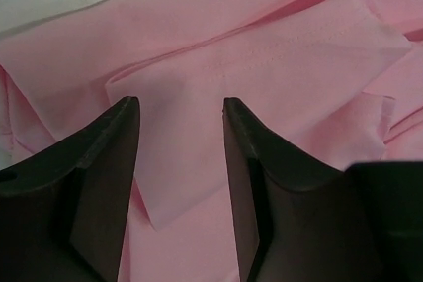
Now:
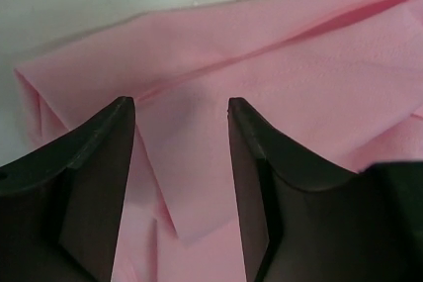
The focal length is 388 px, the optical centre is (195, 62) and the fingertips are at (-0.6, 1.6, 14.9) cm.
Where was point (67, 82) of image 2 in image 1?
[36, 63]
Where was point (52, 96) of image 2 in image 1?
[21, 77]
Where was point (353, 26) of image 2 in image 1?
[307, 10]
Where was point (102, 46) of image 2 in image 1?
[70, 28]
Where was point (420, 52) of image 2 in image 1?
[368, 34]
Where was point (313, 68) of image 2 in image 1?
[272, 50]
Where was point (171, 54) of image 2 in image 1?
[138, 37]
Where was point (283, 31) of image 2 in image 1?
[243, 15]
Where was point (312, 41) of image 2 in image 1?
[272, 24]
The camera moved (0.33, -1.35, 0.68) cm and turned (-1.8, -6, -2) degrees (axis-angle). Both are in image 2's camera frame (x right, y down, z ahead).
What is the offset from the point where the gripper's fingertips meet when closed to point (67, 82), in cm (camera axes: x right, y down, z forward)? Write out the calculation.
In image 1: (36, 63)
Lens distortion: small
Without the rotation = (36, 63) rotated by (1.8, 6, 2) degrees = (82, 46)
Disparity in y = 46 - 82 = -36 px
Pixels from centre = 46 - 62 = -16 px
Depth = (focal length × move down - pixels from centre × move ahead) / disparity = (388 × (-1.35) - (-16) × 0.68) / (-36) = (-523.8 - (-10.88)) / (-36) = -512.92 / (-36) = 14.2 cm
Right of the camera = (x - centre x) × depth / focal length = (67 - 195) × 14.2 / 388 = -4.7 cm
Down from the camera = (y - centre y) × depth / focal length = (82 - 62) × 14.2 / 388 = 0.7 cm
From the fingertips = (right, down, depth) - fingertips = (-4.7, 0.7, 14.2) - (-0.6, 1.6, 14.9) = (-4.1, -0.9, -0.7) cm
Would the fingertips close on that exact spot? maybe
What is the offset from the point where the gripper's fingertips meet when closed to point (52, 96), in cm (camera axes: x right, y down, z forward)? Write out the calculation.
In image 1: (21, 77)
Lens distortion: small
Without the rotation = (21, 77) rotated by (1.8, 6, 2) degrees = (68, 59)
Disparity in y = 59 - 96 = -37 px
Pixels from centre = 59 - 62 = -3 px
Depth = (focal length × move down - pixels from centre × move ahead) / disparity = (388 × (-1.35) - (-3) × 0.68) / (-37) = (-523.8 - (-2.04)) / (-37) = -521.76 / (-37) = 14.1 cm
Right of the camera = (x - centre x) × depth / focal length = (52 - 195) × 14.1 / 388 = -5.2 cm
Down from the camera = (y - centre y) × depth / focal length = (96 - 62) × 14.1 / 388 = 1.2 cm
From the fingertips = (right, down, depth) - fingertips = (-5.2, 1.2, 14.1) - (-0.6, 1.6, 14.9) = (-4.6, -0.4, -0.8) cm
Would the fingertips close on that exact spot? maybe
